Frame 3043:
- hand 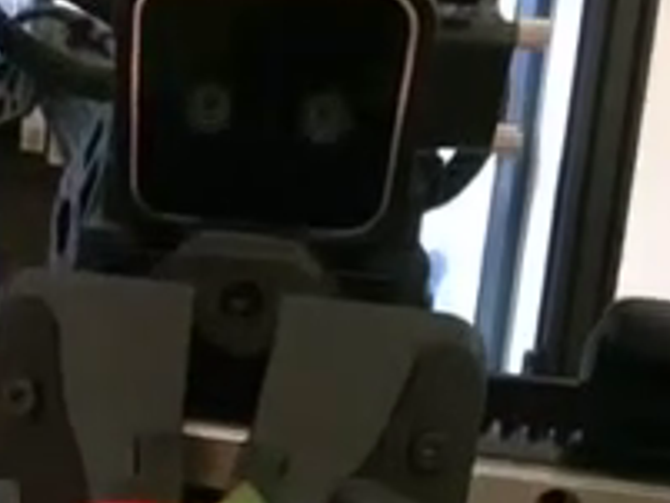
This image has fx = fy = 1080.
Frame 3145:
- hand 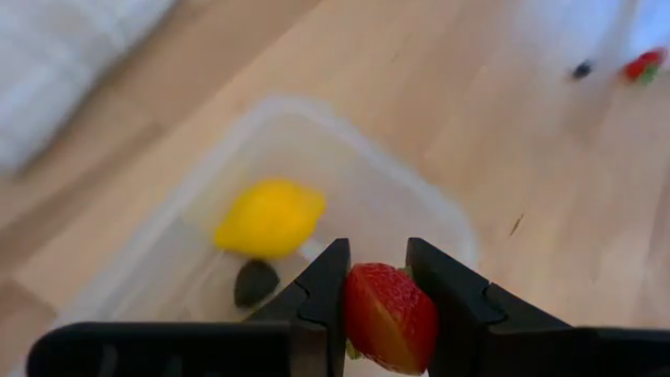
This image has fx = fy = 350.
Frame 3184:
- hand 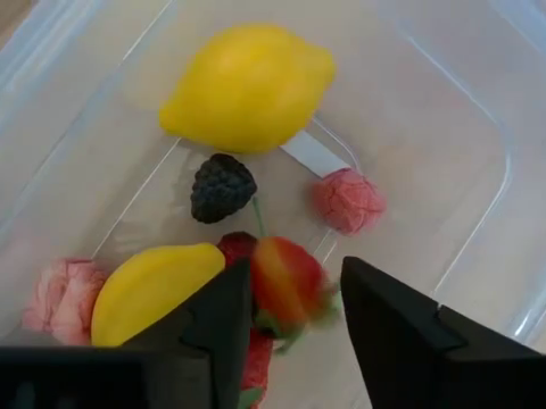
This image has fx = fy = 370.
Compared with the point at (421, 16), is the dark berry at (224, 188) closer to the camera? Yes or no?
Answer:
yes
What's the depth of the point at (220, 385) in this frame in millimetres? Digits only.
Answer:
75
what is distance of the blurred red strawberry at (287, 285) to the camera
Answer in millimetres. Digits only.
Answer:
112
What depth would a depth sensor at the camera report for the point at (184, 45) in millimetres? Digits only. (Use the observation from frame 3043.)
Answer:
172
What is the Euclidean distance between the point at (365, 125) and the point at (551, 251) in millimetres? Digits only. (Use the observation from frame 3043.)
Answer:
543
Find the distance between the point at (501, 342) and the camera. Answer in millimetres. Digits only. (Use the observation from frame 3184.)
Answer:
62
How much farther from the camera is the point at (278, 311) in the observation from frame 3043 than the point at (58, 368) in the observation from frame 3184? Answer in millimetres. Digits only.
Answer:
136
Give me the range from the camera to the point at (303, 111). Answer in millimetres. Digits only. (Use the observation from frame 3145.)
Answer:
246
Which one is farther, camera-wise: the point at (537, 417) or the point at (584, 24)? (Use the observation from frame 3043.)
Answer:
point at (584, 24)
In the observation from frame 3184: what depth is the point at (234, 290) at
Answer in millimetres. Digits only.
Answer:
85
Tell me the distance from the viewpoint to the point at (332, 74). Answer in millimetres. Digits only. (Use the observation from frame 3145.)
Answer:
262
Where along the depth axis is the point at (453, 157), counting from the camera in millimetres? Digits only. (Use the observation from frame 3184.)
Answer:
183
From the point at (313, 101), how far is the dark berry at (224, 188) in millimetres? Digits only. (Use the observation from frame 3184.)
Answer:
44
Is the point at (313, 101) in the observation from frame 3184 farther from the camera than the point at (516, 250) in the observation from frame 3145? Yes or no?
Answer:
no
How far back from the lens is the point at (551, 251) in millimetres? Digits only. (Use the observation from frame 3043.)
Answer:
709
